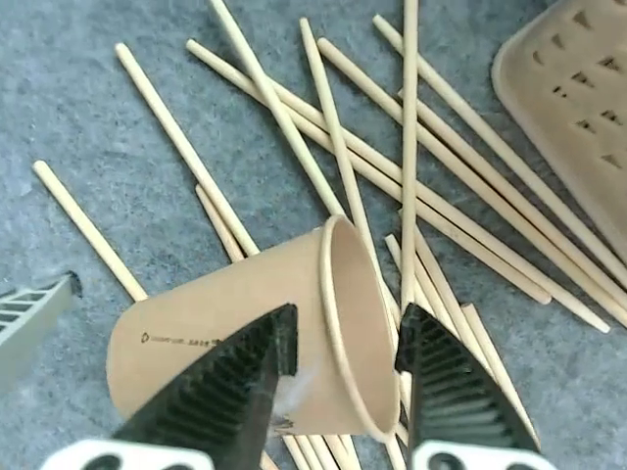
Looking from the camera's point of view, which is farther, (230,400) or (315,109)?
(315,109)

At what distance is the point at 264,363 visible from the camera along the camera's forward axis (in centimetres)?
10.1

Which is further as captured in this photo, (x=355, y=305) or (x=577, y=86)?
(x=355, y=305)

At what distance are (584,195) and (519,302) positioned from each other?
0.054m

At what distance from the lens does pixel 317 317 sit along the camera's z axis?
12.4 centimetres

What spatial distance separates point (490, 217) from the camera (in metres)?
0.197

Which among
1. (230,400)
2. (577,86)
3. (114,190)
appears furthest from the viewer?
(114,190)

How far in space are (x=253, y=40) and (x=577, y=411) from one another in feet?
0.723

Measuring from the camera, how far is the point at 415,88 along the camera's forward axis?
186 mm

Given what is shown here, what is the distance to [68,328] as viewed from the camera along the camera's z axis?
0.203m

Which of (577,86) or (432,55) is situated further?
(432,55)

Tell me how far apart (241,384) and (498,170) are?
0.150 meters

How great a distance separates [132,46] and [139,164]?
52 mm

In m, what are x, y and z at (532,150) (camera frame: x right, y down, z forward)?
(0.091, -0.037, 0.195)

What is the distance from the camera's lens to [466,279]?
0.198 m

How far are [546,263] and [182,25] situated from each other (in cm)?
19.2

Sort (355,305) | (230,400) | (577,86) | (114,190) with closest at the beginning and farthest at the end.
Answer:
(230,400)
(577,86)
(355,305)
(114,190)

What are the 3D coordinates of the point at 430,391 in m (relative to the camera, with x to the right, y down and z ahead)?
(0.022, 0.032, 0.092)

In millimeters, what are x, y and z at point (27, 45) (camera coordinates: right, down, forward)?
(-134, -86, 198)

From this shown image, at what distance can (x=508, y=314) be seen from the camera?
0.650 ft

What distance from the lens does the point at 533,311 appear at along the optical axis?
7.79 inches

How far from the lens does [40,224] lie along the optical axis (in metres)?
0.201

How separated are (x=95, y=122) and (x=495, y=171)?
178mm
